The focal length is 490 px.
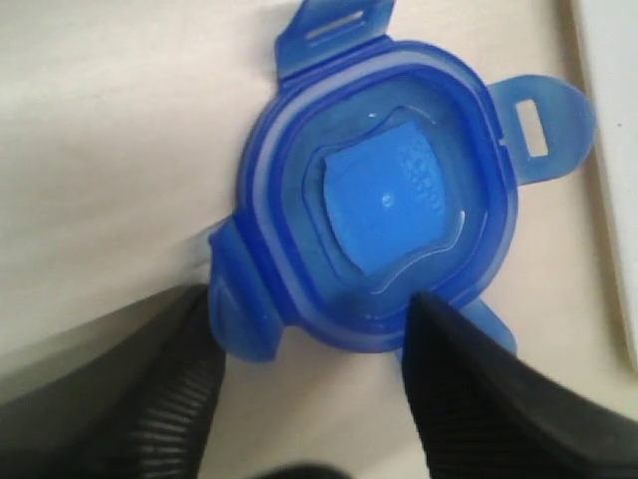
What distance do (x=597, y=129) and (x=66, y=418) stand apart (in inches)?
6.70

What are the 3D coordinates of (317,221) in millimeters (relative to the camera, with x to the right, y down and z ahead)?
(0, 1, 130)

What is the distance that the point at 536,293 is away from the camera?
167mm

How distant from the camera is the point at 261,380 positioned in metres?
0.130

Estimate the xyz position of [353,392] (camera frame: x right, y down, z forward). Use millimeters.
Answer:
(10, 50, 142)

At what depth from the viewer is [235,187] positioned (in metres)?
0.119

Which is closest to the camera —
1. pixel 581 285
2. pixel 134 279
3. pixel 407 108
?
pixel 134 279

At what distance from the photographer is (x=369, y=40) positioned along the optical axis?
12.8 cm

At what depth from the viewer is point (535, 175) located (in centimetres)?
15.8

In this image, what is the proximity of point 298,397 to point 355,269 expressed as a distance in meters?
0.038

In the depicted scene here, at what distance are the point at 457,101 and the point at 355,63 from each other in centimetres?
3.4

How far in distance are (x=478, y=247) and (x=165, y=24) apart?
0.351 feet

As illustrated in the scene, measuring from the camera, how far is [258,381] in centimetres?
13.0

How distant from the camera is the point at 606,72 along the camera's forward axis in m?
0.160

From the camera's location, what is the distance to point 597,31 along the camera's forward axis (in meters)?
0.156

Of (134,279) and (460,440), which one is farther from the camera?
(134,279)

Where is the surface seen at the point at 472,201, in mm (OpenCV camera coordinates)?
(47, -5, 149)

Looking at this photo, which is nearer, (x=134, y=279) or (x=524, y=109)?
(x=134, y=279)

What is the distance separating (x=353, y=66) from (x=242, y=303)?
6.7 cm

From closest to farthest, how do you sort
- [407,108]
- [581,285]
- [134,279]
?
[134,279] → [407,108] → [581,285]

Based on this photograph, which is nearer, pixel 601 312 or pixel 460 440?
pixel 460 440

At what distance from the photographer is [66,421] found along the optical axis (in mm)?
65

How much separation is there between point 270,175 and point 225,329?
0.040 m
